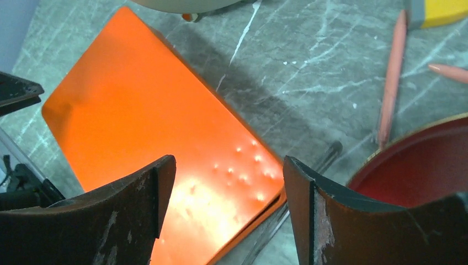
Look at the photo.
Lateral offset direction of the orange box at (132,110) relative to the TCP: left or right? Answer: Left.
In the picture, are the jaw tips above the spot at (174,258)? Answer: Yes.
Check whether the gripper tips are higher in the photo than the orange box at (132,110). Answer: No.
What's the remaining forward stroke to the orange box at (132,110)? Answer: 11.7 cm.
